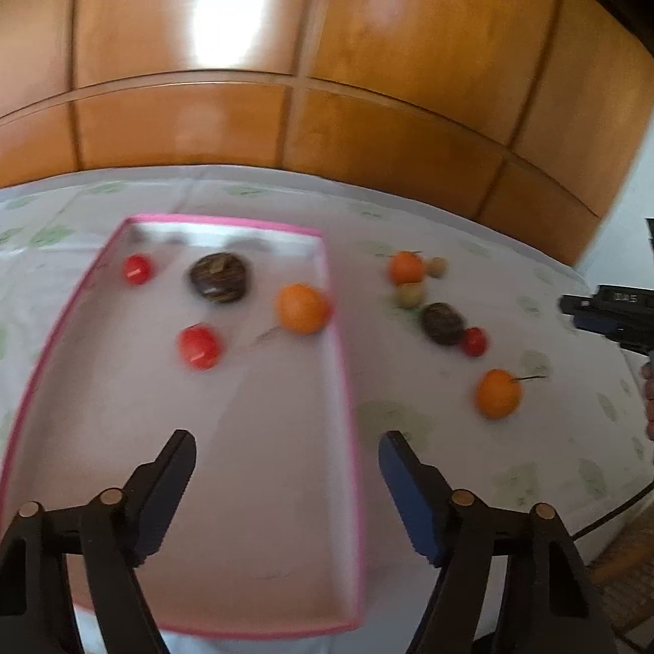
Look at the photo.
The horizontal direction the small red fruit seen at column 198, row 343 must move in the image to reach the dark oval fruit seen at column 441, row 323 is right.
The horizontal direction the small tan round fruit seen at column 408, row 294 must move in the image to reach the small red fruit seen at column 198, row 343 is left.
